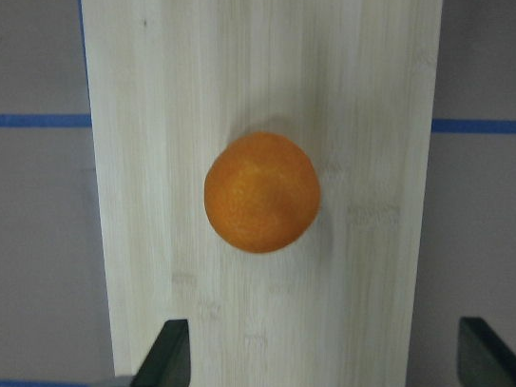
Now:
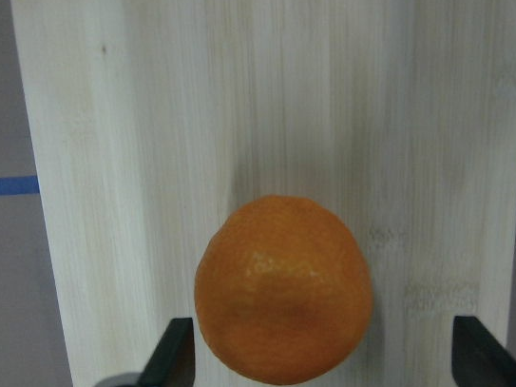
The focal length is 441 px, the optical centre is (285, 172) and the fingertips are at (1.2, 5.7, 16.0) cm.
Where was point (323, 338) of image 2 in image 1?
[285, 218]
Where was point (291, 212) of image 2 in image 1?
[269, 140]
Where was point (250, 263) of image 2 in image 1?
[242, 168]
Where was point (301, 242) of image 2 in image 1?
[275, 157]
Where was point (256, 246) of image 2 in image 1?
[245, 158]
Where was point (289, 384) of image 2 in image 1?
[263, 252]
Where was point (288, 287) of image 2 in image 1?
[265, 183]
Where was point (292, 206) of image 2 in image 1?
[270, 137]
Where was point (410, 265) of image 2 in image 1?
[353, 192]
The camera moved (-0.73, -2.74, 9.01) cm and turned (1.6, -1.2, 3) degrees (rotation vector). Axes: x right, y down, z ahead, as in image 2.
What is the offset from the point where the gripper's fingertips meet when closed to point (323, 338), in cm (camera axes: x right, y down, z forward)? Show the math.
Same point in image 1: (285, 218)
Lens distortion: small
Without the rotation = (285, 218) rotated by (-1.6, 1.2, -3) degrees = (297, 230)
Parallax in y = 230 - 338 = -108 px
Pixels from centre = 230 - 172 = 58 px
Depth = (focal length * move down - pixels from centre * move ahead) / parallax = (441 * (-2.74) - 58 * 9.01) / (-108) = (-1208.34 - 522.58) / (-108) = -1730.92 / (-108) = 16.0 cm
Right of the camera = (x - centre x) * depth / focal length = (323 - 285) * 16.0 / 441 = 1.4 cm
Down from the camera = (y - centre y) * depth / focal length = (338 - 172) * 16.0 / 441 = 6.0 cm
From the fingertips = (right, down, depth) - fingertips = (1.4, 6.0, 16.0) - (1.2, 5.7, 16.0) = (0.2, 0.3, 0.0) cm
Between the fingers? yes
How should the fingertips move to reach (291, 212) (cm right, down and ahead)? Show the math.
Same point in image 1: (269, 140)
Lens distortion: small
Without the rotation = (269, 140) rotated by (-1.6, 1.2, -3) degrees = (277, 153)
Parallax in y = 153 - 212 = -59 px
Pixels from centre = 153 - 172 = -19 px
Depth = (focal length * move down - pixels from centre * move ahead) / parallax = (441 * (-2.74) - (-19) * 9.01) / (-59) = (-1208.34 - (-171.19)) / (-59) = -1037.15 / (-59) = 17.6 cm
Right of the camera = (x - centre x) * depth / focal length = (291 - 285) * 17.6 / 441 = 0.2 cm
Down from the camera = (y - centre y) * depth / focal length = (212 - 172) * 17.6 / 441 = 1.6 cm
From the fingertips = (right, down, depth) - fingertips = (0.2, 1.6, 17.6) - (1.2, 5.7, 16.0) = (-1.0, -4.1, 1.6) cm
Between the fingers? no
